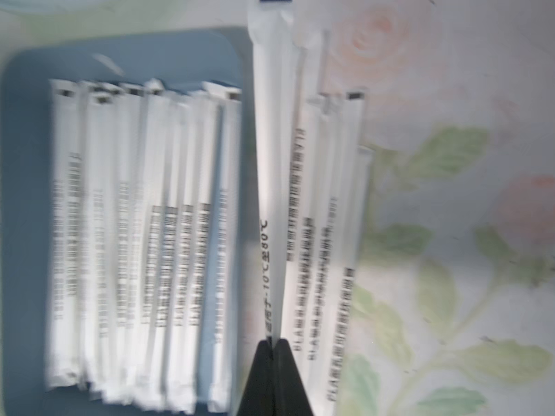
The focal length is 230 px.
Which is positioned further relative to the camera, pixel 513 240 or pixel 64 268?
pixel 64 268

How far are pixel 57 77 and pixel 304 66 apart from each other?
200 millimetres

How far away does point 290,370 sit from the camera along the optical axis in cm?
7.5

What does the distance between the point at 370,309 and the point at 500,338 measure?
0.272 feet

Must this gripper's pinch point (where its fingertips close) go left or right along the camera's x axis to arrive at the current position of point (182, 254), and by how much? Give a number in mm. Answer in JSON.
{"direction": "left", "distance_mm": 69}

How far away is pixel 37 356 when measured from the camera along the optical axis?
0.18 meters

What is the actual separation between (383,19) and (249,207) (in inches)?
6.11

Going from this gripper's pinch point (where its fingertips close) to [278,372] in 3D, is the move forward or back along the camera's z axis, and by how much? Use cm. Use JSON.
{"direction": "back", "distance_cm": 2.0}

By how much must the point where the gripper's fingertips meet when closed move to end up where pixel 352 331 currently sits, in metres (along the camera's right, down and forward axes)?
(0.059, 0.031, 0.078)

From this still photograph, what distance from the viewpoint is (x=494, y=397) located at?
0.532ft

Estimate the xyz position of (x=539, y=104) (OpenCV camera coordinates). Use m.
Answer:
(0.165, -0.061, 0.159)

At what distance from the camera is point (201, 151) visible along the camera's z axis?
7.01 inches

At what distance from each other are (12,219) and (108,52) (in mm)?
142

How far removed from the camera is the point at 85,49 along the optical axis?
0.18 m

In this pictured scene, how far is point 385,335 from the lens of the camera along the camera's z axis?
170 millimetres

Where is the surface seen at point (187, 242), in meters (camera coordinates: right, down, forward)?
(-0.070, 0.025, 0.176)

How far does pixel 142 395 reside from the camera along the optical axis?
17.9 centimetres

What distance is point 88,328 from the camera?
0.18m

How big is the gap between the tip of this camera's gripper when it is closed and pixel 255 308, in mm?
88

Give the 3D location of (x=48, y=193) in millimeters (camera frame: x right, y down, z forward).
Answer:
(-200, -12, 193)

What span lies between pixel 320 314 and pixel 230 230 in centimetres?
8.8

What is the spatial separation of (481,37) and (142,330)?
30.9 cm

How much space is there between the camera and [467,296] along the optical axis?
16.4 centimetres

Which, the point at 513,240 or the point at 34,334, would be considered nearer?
the point at 513,240
